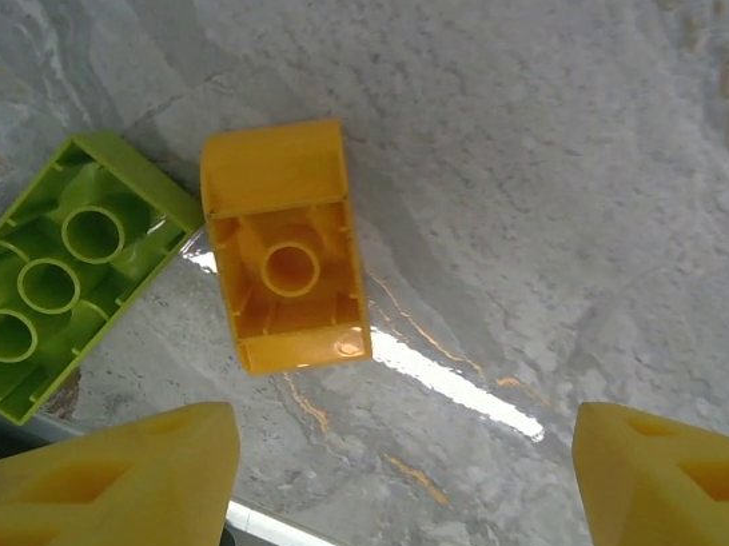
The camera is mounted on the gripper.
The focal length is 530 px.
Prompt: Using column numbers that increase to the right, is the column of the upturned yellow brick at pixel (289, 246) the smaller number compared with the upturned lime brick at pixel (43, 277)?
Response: no

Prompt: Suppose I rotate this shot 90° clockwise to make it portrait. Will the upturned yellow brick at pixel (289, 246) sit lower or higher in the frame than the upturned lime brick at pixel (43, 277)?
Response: lower

